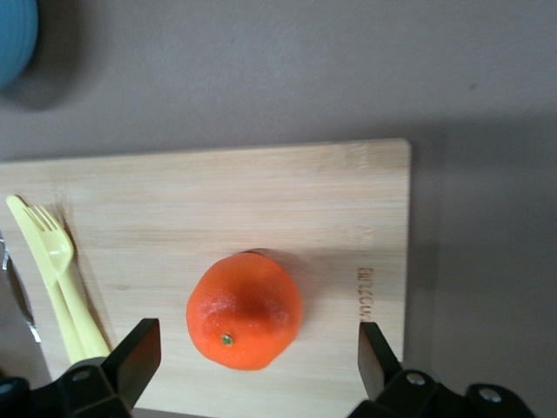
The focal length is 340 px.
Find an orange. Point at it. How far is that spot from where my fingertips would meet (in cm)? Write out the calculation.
Where the fingertips would meet: pixel (260, 340), depth ≈ 16.4 cm
Orange: pixel (244, 312), depth ≈ 19.7 cm
Ahead = object depth − fingertip depth = 19.7 − 16.4 = 3.3 cm
Right of the fingertips ≈ -1.1 cm
Down from the fingertips ≈ -0.4 cm
Total distance = √(ahead² + right² + down²) = √(3.3² + (-1.1)² + (-0.4)²) = 3.5 cm
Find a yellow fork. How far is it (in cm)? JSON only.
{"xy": [53, 261], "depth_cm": 27.4}
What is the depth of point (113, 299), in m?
0.286
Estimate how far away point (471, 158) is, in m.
0.211
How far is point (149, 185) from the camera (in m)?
0.247
